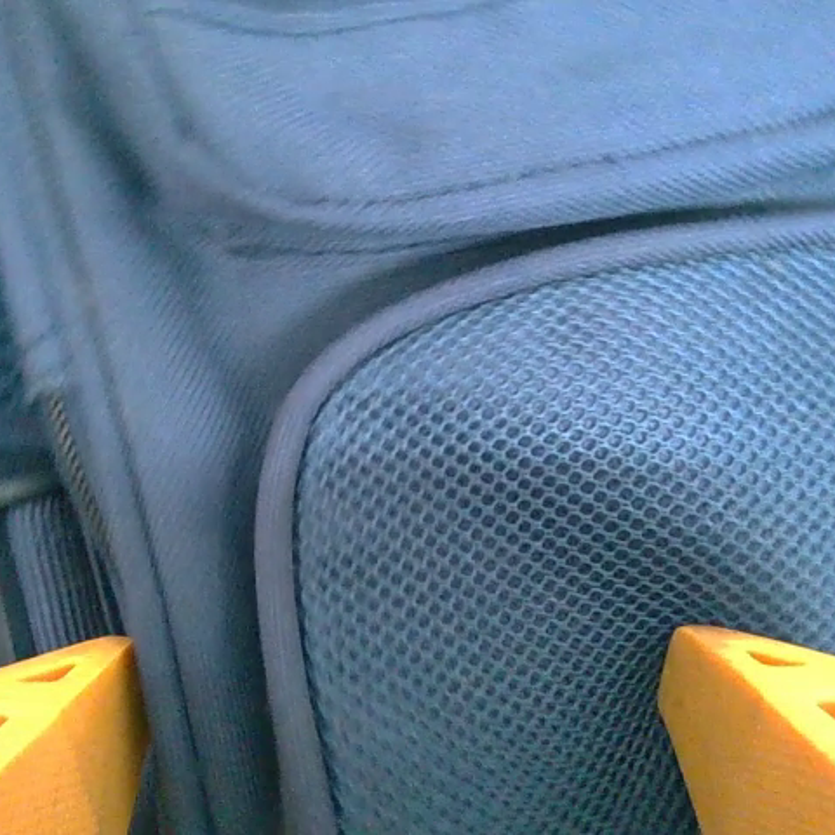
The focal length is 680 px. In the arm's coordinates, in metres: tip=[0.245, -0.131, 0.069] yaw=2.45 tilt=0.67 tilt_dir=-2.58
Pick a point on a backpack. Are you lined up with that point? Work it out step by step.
Backpack: pixel (402, 357)
Spot straight below the gripper: (413, 670)
Offset right in the image: about -0.004 m
Offset up in the image: about 0.041 m
Image right, in the arm's axes = (cos(yaw), sin(yaw)) = (cos(2.45), sin(2.45)) = (-0.770, 0.638)
Image up, in the arm's axes = (-sin(yaw), cos(yaw)) = (-0.638, -0.770)
Move = offset right * image right + offset up * image up = -0.004 * (-0.770, 0.638) + 0.041 * (-0.638, -0.770) = (-0.023, -0.034) m
New position = tip + move = (0.245, -0.131) + (-0.023, -0.034) = (0.222, -0.165) m
Length of the move = sqrt((-0.023)^2 + (-0.034)^2) = 0.041 m
Lined up (within 0.02 m)? 0.041 >= 0.02, so no
